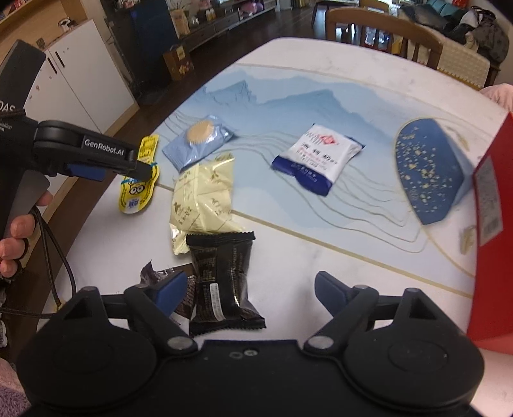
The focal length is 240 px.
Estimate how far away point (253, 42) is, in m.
2.163
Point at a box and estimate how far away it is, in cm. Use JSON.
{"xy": [179, 63], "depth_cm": 174.2}
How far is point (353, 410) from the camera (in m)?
0.034
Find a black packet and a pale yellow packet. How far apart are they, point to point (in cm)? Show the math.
Black packet: pixel (220, 257), depth ≈ 17.1 cm
Pale yellow packet: pixel (202, 199), depth ≈ 18.4 cm
Difference across the image ≈ 4.6 cm
Depth difference = 18.4 − 17.1 = 1.3 cm
Distance = √(difference across the image² + depth difference²) = √(4.6² + 1.3²) = 4.8 cm
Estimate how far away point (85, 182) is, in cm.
142.2
